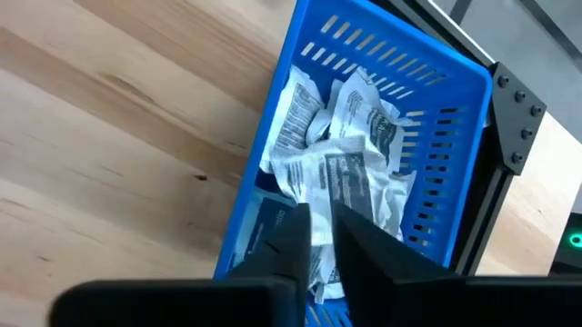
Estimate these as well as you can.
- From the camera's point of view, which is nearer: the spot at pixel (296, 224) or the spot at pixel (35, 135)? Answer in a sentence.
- In the depth comparison of the spot at pixel (296, 224) and the spot at pixel (35, 135), the closer one is the spot at pixel (296, 224).
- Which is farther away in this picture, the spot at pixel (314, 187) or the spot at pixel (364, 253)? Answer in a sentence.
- Between the spot at pixel (314, 187) and the spot at pixel (364, 253), the greater distance from the camera belongs to the spot at pixel (314, 187).
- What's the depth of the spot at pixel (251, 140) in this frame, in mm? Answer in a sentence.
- Seen from the camera, the spot at pixel (251, 140) lies at a depth of 170 mm.
